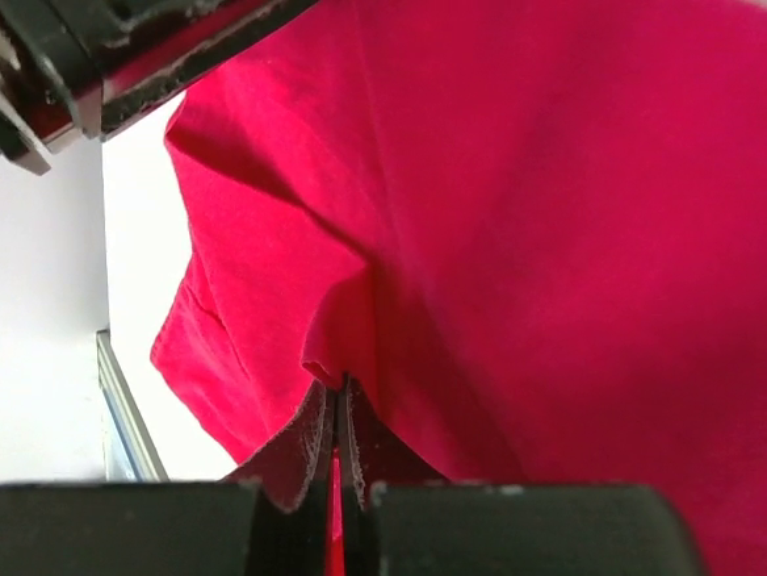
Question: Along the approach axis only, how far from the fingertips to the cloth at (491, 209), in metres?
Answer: 0.008 m from the fingertips.

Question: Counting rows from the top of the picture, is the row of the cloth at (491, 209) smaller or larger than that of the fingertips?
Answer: The row number is smaller for the cloth at (491, 209).

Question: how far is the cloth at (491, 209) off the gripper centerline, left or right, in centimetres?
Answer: Probably 3.4 cm right.

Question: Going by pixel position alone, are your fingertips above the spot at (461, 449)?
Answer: Yes.

